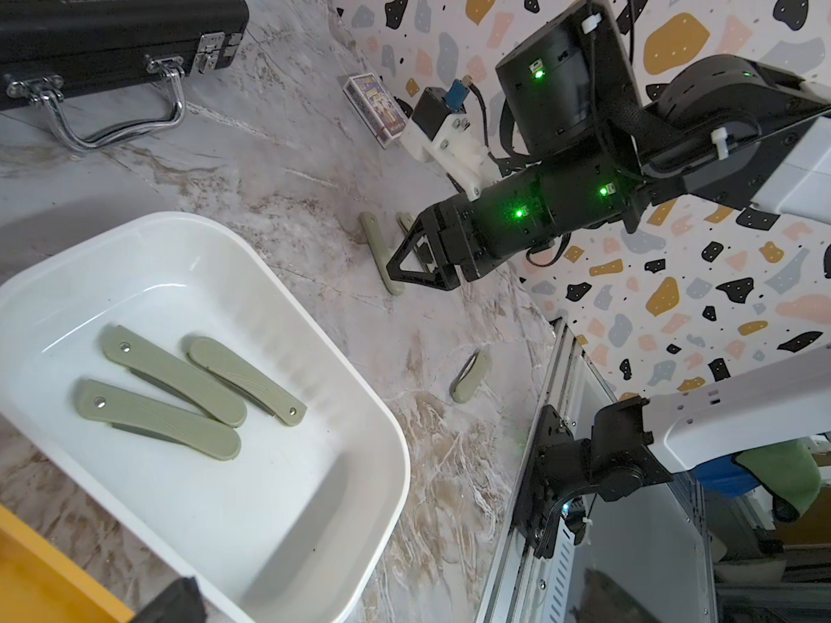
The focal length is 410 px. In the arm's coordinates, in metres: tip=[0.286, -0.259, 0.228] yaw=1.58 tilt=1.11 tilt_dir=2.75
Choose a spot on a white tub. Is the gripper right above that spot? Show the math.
White tub: pixel (274, 524)
Going straight down, the gripper lands at: (166, 600)
Offset right in the image ≈ 0.059 m
Offset up in the image ≈ 0.044 m
Image right, in the arm's axes = (cos(yaw), sin(yaw)) = (cos(1.58), sin(1.58)) = (-0.009, 1.000)
Image up, in the arm's axes = (-sin(yaw), cos(yaw)) = (-1.000, -0.009)
Move = offset right × image right + offset up × image up = 0.059 × (-0.009, 1.000) + 0.044 × (-1.000, -0.009) = (-0.045, 0.059) m
Target = tip + move = (0.286, -0.259) + (-0.045, 0.059) = (0.241, -0.200) m
Distance to move = √((-0.045)² + 0.059²) = 0.074 m
Lined up (within 0.02 m)? 0.074 ≥ 0.02, so no
